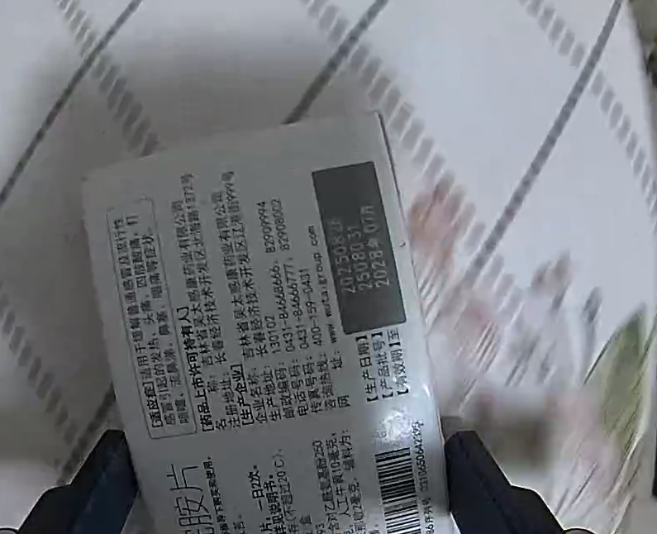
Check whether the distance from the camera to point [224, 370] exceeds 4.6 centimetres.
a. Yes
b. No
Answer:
a
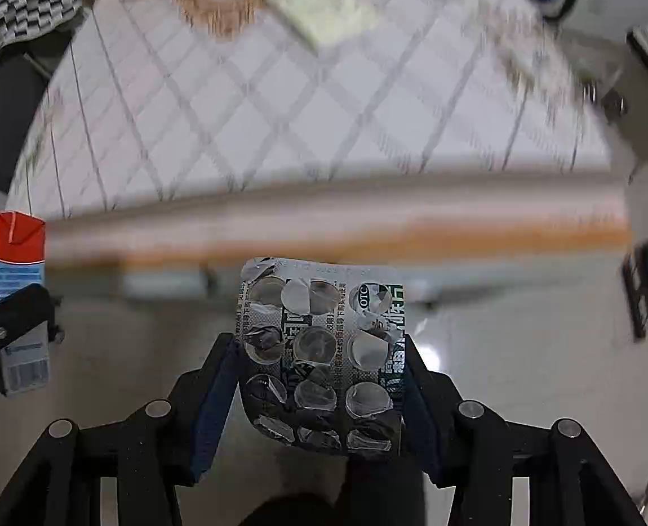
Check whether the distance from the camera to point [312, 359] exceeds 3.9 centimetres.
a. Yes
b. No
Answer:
a
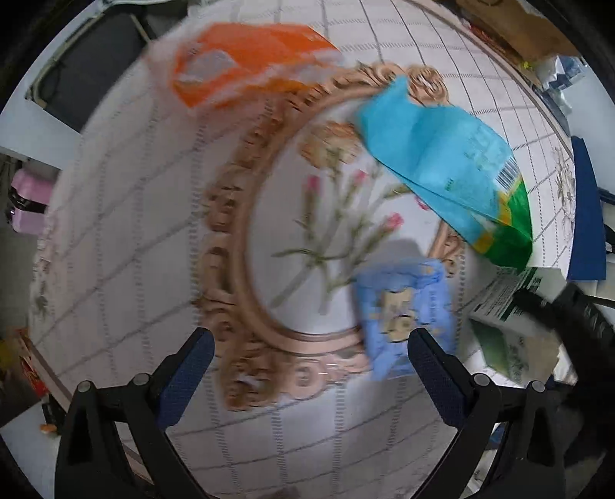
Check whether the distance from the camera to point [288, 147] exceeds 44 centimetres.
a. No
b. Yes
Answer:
a
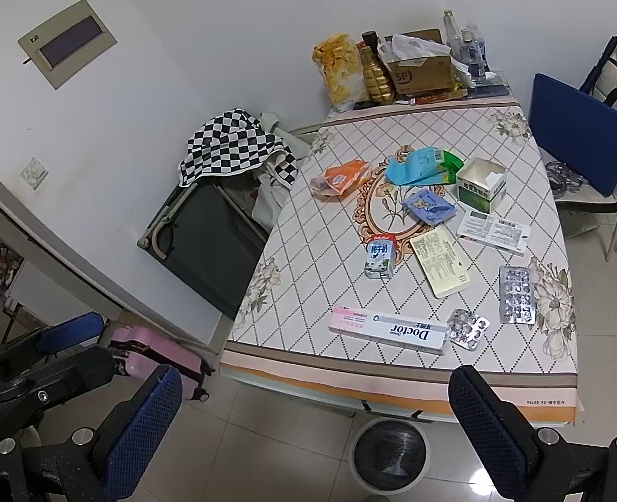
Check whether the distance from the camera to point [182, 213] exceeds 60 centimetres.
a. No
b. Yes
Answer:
b
